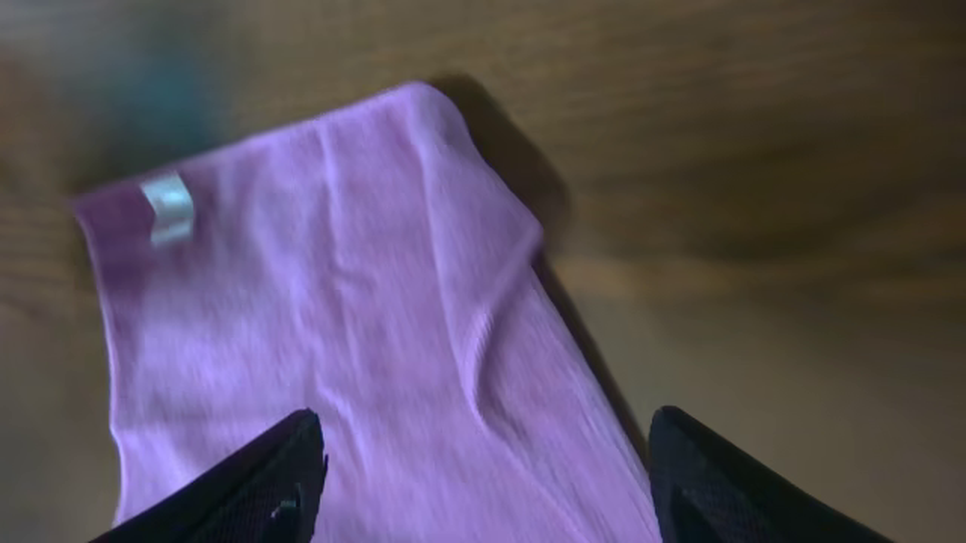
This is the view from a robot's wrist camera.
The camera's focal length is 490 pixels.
Input: What lateral and vertical jog brings the TCP onto the line toward the white tag?
[A] 16.6 cm right; 0.2 cm up
[B] 16.6 cm left; 0.2 cm up
Output: [B] 16.6 cm left; 0.2 cm up
Input: Going 30 cm along the direction the fingers point: short of the white tag still?
[A] Yes
[B] No
Output: [B] No
Input: Relative to the hand, does the purple cloth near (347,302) fall on the left or right?
[A] left
[B] right
Output: [A] left
Input: What is the remaining forward travel for the fingers to reach the purple cloth?
[A] 12.5 cm
[B] 26.8 cm
Output: [A] 12.5 cm
